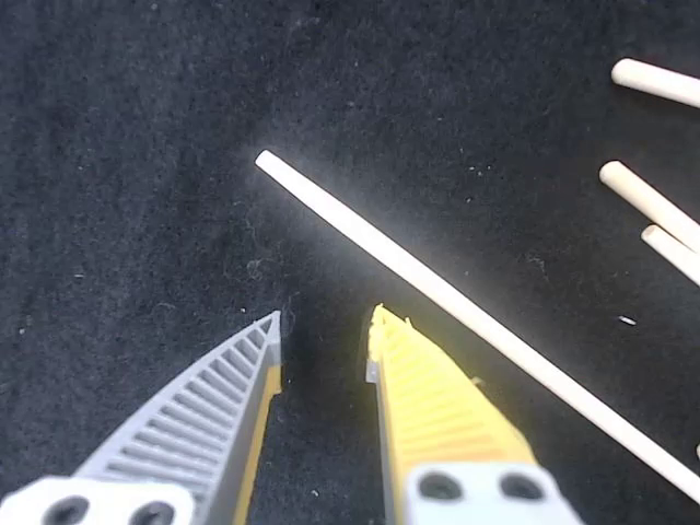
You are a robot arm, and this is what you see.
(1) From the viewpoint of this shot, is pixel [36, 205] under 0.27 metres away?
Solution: Yes
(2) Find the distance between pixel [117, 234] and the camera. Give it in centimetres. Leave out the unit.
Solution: 12.6
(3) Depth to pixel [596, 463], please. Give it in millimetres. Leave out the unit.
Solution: 136
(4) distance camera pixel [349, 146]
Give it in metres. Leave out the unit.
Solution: 0.125
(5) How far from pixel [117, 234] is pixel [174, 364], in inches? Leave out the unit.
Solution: 1.4
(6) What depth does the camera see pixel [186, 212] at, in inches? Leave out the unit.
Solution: 4.9
